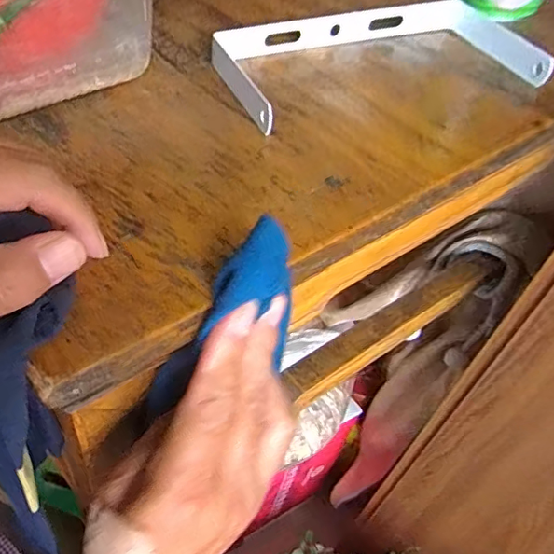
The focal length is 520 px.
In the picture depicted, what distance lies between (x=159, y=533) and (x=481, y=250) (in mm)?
495

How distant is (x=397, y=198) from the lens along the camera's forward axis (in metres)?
0.294

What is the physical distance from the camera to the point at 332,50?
1.394 ft

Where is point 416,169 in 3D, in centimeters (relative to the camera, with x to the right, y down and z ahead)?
(6.8, -5.1, 31.6)

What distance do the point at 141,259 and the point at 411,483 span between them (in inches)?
23.40

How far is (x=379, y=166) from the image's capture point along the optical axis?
0.313 meters

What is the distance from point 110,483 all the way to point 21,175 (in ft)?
0.432

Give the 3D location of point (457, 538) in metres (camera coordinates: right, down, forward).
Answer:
(0.229, 0.345, 0.679)

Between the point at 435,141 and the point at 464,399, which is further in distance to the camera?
the point at 464,399

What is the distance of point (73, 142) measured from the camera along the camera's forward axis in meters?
0.299

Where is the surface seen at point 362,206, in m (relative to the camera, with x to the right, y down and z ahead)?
(0.038, -0.030, 0.286)

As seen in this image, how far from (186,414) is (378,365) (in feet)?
2.443

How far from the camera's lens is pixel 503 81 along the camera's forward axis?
40.7 cm

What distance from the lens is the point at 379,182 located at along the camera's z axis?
0.303 m

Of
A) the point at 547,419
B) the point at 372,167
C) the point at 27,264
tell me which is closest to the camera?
the point at 27,264

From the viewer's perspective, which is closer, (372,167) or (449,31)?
(372,167)

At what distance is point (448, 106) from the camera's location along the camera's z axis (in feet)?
1.205

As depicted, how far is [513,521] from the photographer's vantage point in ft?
1.957

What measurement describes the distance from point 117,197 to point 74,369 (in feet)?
0.369

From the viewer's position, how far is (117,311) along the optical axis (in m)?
0.208

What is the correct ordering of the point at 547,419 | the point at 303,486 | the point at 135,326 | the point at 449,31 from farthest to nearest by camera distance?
1. the point at 303,486
2. the point at 547,419
3. the point at 449,31
4. the point at 135,326

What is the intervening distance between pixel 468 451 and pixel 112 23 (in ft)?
1.785
